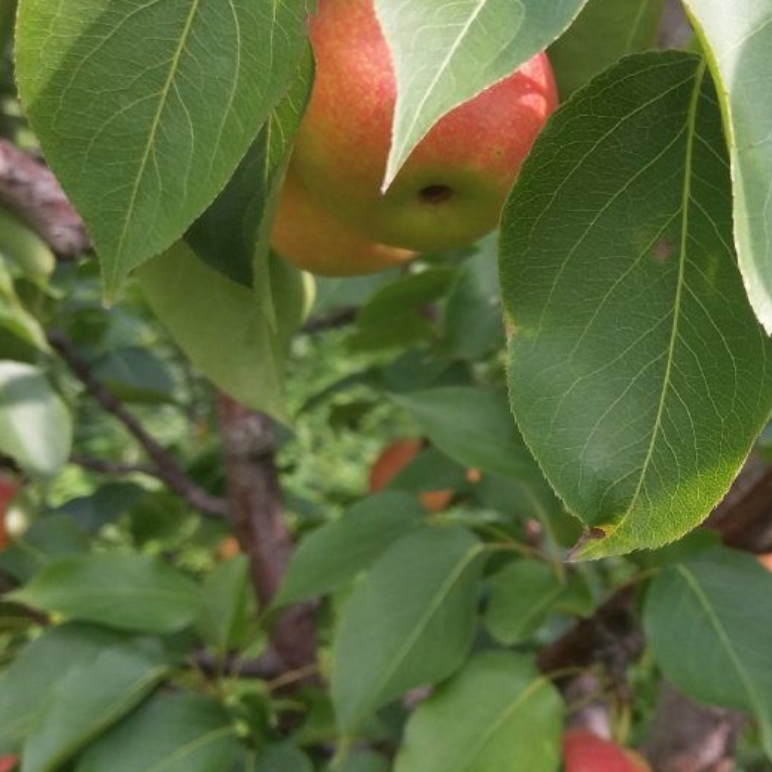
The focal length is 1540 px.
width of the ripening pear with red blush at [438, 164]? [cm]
Approximately 5.6 centimetres.

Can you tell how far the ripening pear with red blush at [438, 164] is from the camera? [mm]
Approximately 336 millimetres.

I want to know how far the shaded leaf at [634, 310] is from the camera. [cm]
Approximately 29.4 centimetres.

